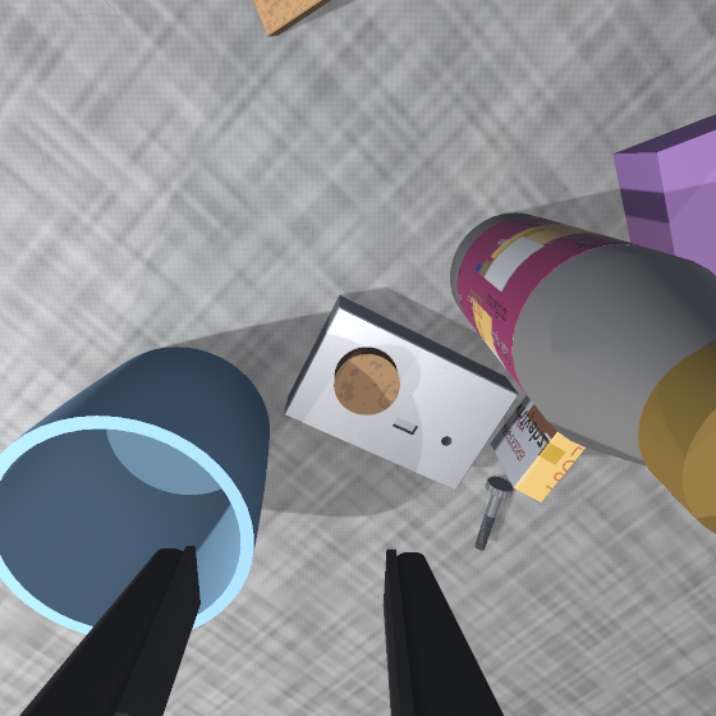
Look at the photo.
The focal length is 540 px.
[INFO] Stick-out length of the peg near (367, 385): 0.8 cm
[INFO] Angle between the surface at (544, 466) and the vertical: 89 degrees
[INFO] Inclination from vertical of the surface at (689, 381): 0 degrees
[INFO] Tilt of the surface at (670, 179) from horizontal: 0 degrees
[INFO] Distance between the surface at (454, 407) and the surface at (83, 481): 14.8 cm
